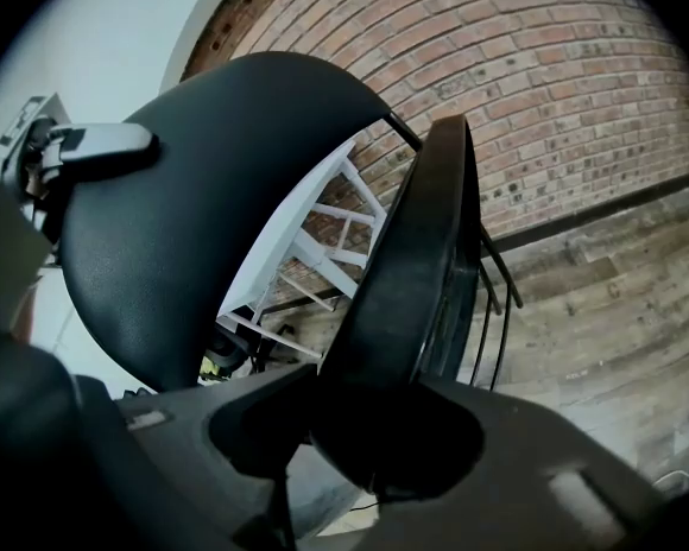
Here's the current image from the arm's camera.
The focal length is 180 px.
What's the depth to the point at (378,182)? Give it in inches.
Around 24.5 inches
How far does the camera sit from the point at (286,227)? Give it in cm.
Around 23.2 centimeters
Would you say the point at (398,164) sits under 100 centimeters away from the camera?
Yes
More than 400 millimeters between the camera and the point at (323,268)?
No
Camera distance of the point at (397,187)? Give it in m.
Around 0.619 meters
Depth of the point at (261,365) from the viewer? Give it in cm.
Around 128.7 centimeters
